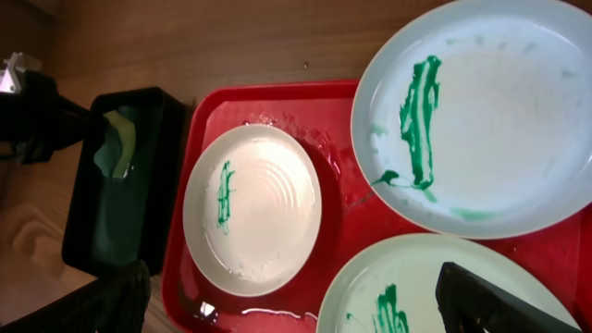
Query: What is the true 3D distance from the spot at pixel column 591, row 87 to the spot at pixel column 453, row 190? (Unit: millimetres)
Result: 111 millimetres.
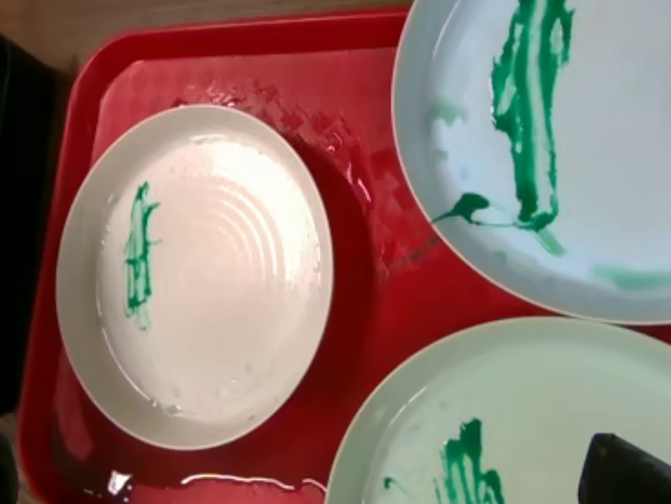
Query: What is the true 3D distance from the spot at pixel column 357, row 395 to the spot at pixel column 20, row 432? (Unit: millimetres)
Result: 223 millimetres.
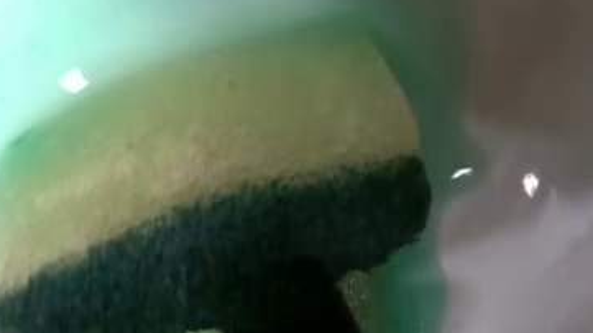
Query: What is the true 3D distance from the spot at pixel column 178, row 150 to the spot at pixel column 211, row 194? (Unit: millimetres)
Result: 8 millimetres.
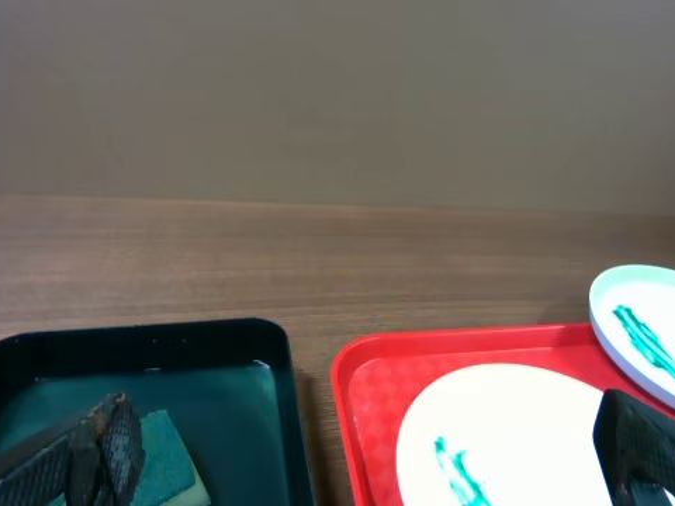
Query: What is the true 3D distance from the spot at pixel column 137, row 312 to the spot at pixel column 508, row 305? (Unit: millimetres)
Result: 340 millimetres.
